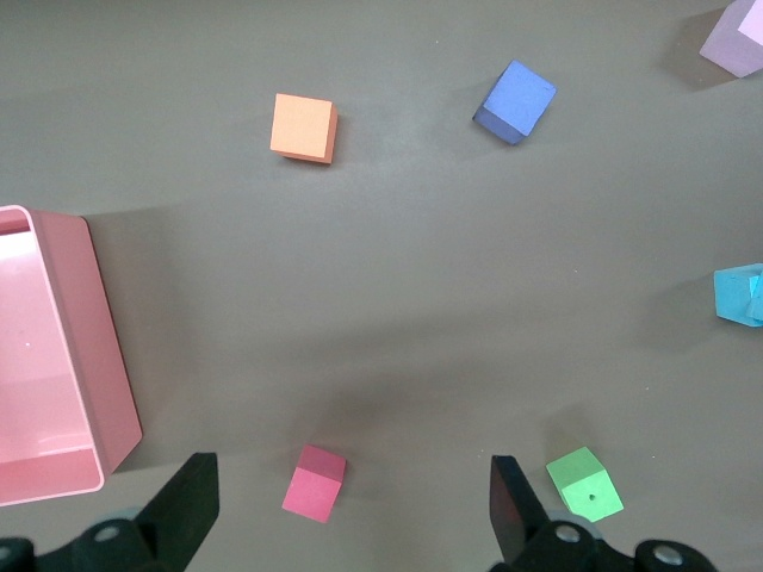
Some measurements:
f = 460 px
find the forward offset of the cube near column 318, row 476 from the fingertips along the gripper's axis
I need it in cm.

38.2

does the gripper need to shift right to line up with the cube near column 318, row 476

no

